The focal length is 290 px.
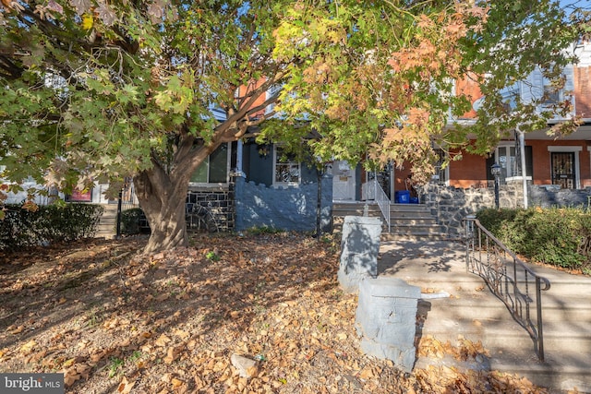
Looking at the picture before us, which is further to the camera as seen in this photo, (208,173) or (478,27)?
(208,173)

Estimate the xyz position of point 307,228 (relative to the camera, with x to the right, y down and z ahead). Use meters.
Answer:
(0.43, 1.09, 10.02)

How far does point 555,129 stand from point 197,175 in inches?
414

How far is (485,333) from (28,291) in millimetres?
6902

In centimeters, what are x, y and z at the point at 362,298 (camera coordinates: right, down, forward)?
(88, 134, 381)

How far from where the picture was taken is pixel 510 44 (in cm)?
536

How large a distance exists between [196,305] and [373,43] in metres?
4.82

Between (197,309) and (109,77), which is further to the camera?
(197,309)

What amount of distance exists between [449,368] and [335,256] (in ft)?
11.1

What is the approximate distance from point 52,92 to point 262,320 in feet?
13.5

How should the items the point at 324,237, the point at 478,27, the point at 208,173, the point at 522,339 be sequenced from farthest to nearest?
the point at 208,173 → the point at 324,237 → the point at 522,339 → the point at 478,27

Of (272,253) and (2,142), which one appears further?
(272,253)

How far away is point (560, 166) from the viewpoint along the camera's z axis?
1298 cm

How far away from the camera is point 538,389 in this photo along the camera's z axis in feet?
10.6

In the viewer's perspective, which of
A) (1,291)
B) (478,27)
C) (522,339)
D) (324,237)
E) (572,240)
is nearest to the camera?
(478,27)

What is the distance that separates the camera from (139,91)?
396 centimetres

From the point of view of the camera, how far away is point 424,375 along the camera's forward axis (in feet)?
11.0

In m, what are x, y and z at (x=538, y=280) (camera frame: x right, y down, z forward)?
(3.07, 1.05, 3.63)

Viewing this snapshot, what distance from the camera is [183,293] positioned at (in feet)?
15.0

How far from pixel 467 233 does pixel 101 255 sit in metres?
7.67

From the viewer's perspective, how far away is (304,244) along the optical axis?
7.77 meters

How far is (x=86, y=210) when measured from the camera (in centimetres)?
782

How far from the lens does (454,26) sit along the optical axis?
122 inches
